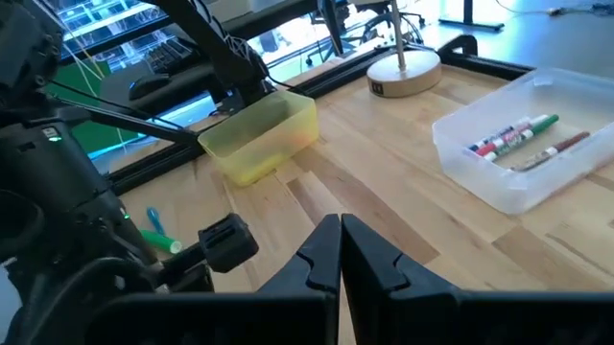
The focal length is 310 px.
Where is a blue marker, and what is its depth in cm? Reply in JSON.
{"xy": [152, 212], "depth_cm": 50.3}
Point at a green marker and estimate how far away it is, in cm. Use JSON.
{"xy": [542, 126], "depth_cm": 39.1}
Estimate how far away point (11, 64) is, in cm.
15.3
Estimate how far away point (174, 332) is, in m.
0.04
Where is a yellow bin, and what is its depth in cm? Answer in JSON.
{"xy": [282, 138], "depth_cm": 49.9}
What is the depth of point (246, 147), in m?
0.46
